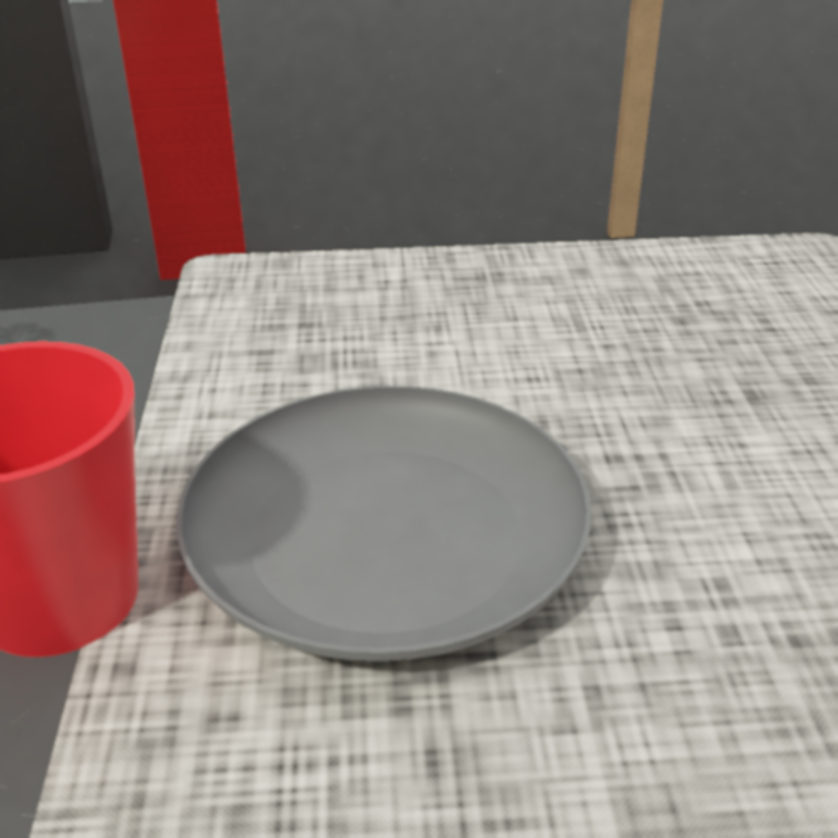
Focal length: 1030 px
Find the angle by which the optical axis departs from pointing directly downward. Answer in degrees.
55°
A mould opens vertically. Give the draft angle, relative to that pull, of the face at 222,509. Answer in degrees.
62°
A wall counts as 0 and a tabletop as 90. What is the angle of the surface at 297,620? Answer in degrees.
70°
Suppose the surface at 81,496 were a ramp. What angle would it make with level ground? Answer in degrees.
82°
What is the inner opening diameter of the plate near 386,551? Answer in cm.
14 cm
